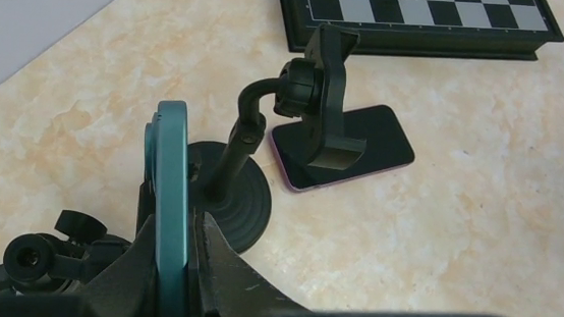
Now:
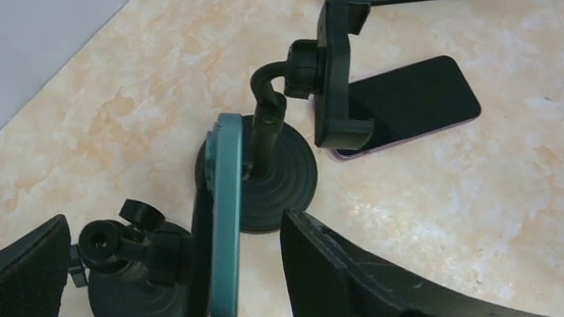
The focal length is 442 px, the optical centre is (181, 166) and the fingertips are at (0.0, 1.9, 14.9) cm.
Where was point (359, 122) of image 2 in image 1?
[354, 141]
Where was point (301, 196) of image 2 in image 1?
[256, 224]
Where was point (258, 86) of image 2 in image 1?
[246, 102]
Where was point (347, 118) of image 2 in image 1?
[342, 135]
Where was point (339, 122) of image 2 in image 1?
[335, 139]
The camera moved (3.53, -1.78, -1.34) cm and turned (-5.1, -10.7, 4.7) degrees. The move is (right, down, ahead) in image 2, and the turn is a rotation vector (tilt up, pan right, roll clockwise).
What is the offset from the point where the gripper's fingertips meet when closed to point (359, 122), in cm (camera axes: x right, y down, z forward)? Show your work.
Match in image 1: (354, 141)
Lens distortion: small
With the camera's turn undone = (354, 141) rotated by (5.1, 10.7, -4.7) degrees = (456, 77)
Disparity in x = 456 - 359 = 97 px
Pixels from centre = 456 - 181 = 275 px
Depth = (focal length * move right - pixels from centre * move ahead) / disparity = (442 * 3.53 - 275 * (-1.34)) / 97 = (1560.26 - (-368.5)) / 97 = 1928.76 / 97 = 19.9 cm
Right of the camera = (x - centre x) * depth / focal length = (359 - 181) * 19.9 / 442 = 8.0 cm
Down from the camera = (y - centre y) * depth / focal length = (122 - 166) * 19.9 / 442 = -2.0 cm
Offset = (right, down, depth) - fingertips = (8.0, -2.0, 19.9) - (0.0, 1.9, 14.9) = (8.0, -3.9, 5.0) cm
Is that point where the fingertips would close? no
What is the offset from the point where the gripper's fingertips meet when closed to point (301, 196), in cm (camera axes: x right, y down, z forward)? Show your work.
Match in image 1: (256, 224)
Lens distortion: small
With the camera's turn undone = (256, 224) rotated by (5.1, 10.7, -4.7) degrees = (347, 176)
Disparity in x = 347 - 301 = 46 px
Pixels from centre = 347 - 181 = 166 px
Depth = (focal length * move right - pixels from centre * move ahead) / disparity = (442 * 3.53 - 166 * (-1.34)) / 46 = (1560.26 - (-222.44)) / 46 = 1782.7 / 46 = 38.8 cm
Right of the camera = (x - centre x) * depth / focal length = (301 - 181) * 38.8 / 442 = 10.5 cm
Down from the camera = (y - centre y) * depth / focal length = (196 - 166) * 38.8 / 442 = 2.6 cm
Offset = (right, down, depth) - fingertips = (10.5, 2.6, 38.8) - (0.0, 1.9, 14.9) = (10.5, 0.7, 23.9) cm
Is that point where the fingertips would close? no
